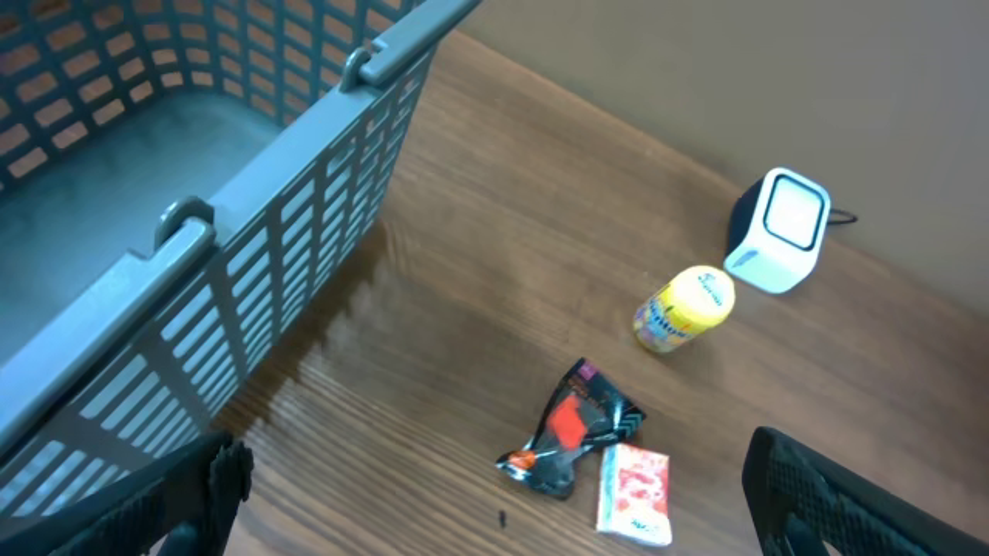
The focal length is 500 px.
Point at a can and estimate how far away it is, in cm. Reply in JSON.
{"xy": [688, 308], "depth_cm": 45.6}
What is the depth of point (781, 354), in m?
0.574
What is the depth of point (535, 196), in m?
0.587
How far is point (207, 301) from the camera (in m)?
0.215
